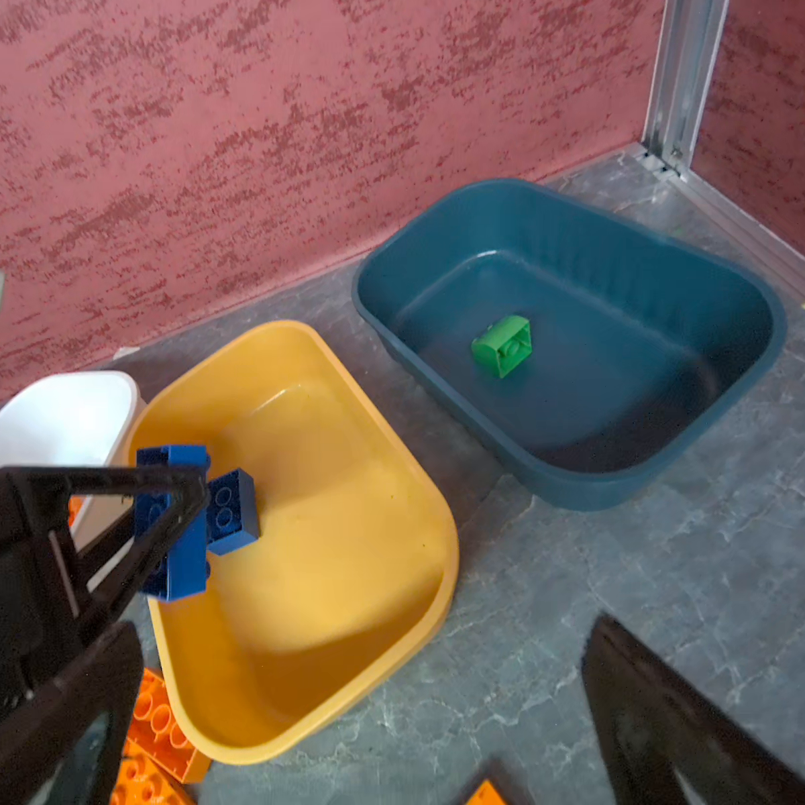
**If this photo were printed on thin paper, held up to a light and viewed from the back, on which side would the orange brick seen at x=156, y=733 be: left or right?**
Right.

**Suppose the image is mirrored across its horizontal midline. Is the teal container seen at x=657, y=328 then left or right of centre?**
Right.

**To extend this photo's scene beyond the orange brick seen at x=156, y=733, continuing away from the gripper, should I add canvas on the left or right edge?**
Left.

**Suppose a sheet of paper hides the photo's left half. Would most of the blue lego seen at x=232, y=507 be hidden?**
Yes.

